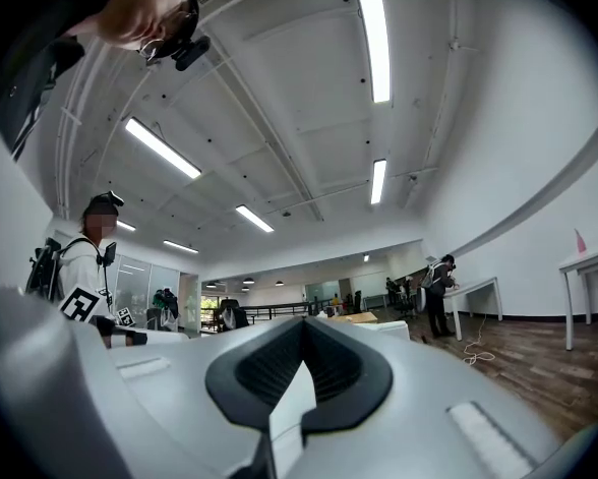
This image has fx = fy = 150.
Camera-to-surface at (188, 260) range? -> Roughly 5.05 metres.
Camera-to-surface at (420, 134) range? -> Roughly 1.78 metres.
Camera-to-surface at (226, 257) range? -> Roughly 5.06 metres.
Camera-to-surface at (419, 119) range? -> Roughly 1.55 metres.
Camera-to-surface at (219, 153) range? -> Roughly 2.29 metres.
